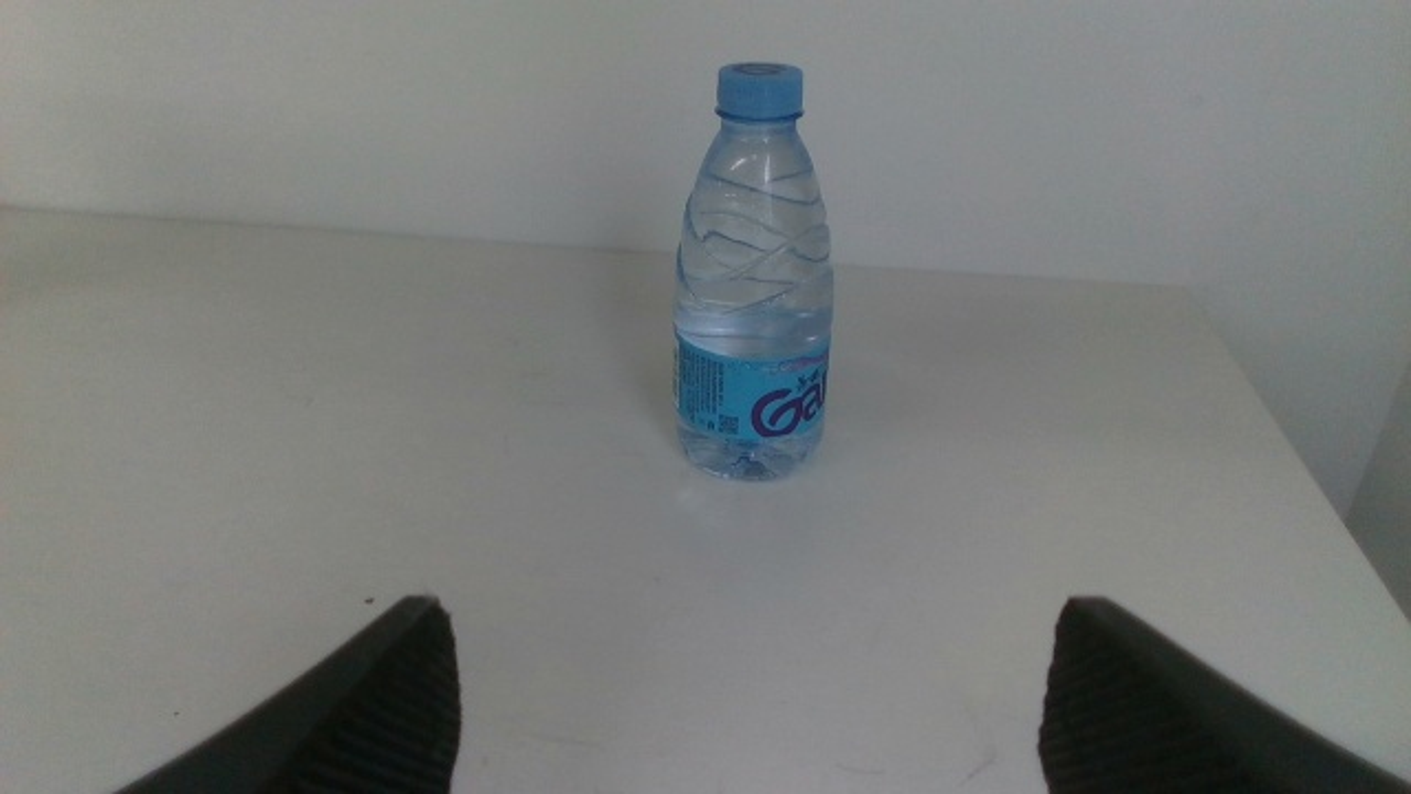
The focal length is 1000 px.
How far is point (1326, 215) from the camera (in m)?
0.58
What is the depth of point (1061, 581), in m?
0.38
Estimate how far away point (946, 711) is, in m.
0.32
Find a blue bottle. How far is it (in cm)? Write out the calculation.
Pixel: (757, 279)
Edge pixels: (752, 62), (752, 479)
Apparent size = 479 − 62 = 417 px
Physical size ≈ 16.6 cm
Distance = focal length × physical size ÷ apparent size = 1000 × 16.6 ÷ 417 = 39.8 cm
